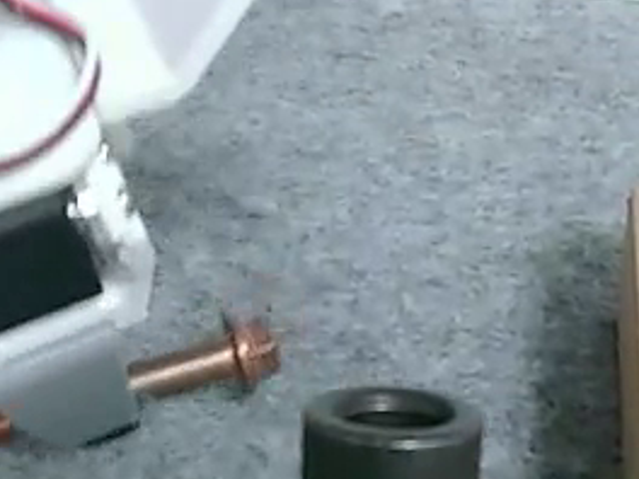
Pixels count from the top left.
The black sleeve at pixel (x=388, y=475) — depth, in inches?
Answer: 4.2 in
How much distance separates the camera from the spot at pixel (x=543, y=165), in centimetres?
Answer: 33.5 cm
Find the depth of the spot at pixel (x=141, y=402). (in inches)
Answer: 10.4 in
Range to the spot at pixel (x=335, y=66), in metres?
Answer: 0.381 m
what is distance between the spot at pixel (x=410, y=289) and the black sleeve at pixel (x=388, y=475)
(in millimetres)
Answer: 187 mm
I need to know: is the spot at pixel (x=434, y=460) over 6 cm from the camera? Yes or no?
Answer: yes
